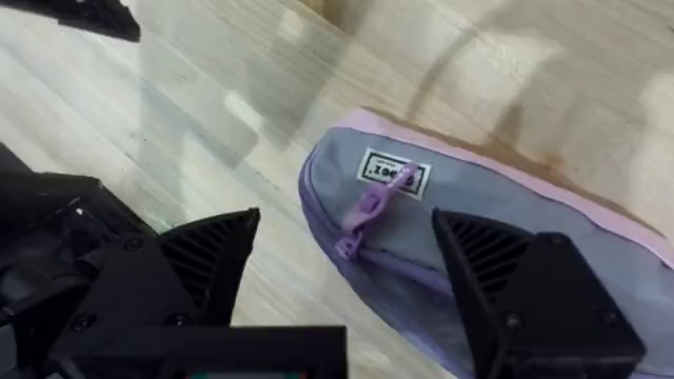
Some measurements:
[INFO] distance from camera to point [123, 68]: 14 in
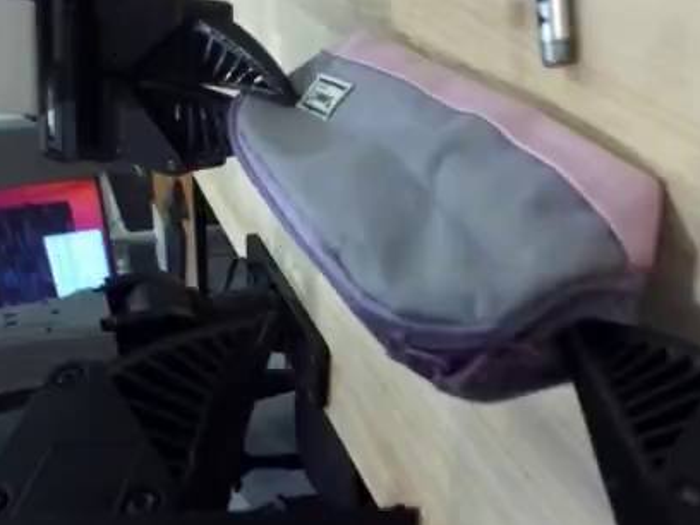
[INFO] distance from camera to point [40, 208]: 81 in
